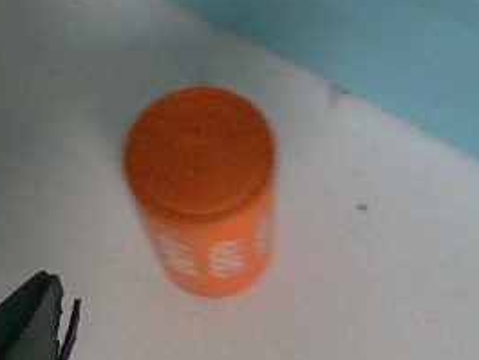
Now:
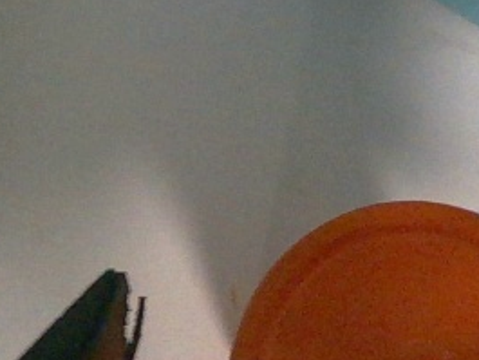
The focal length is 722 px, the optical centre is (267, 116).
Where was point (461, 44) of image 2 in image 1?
[284, 73]
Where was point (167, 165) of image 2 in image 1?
[114, 143]
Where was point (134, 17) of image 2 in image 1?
[97, 66]
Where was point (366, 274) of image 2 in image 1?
[181, 112]
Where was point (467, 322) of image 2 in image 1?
[221, 127]
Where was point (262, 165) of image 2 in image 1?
hidden
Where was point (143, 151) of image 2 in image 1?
[101, 136]
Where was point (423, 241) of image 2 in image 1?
[205, 100]
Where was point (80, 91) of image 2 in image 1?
[65, 106]
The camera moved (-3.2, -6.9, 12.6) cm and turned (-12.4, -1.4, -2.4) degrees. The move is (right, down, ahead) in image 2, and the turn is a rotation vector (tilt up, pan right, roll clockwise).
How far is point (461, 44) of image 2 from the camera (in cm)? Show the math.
In image 1: (284, 73)
Lens distortion: small
Corrected for the turn = (284, 73) rotated by (12.4, 1.4, 2.4) degrees = (308, -87)
Parallax in x = 308 − 461 = -153 px
Pixels from centre = 308 − 267 = 41 px
Depth = (focal length × move right − pixels from centre × move ahead) / parallax = (722 × (-3.2) − 41 × 12.6) / (-153) = (-2310.4 − 516.6) / (-153) = -2827 / (-153) = 18.5 cm
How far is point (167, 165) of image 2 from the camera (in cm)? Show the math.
In image 1: (114, 143)
Lens distortion: small
Corrected for the turn = (114, 143) rotated by (12.4, 1.4, 2.4) degrees = (132, -21)
Parallax in y = -21 − 165 = -186 px
Pixels from centre = -21 − 116 = -137 px
Depth = (focal length × move down − pixels from centre × move ahead) / parallax = (722 × (-6.9) − (-137) × 12.6) / (-186) = (-4981.8 − (-1726.2)) / (-186) = -3255.6 / (-186) = 17.5 cm
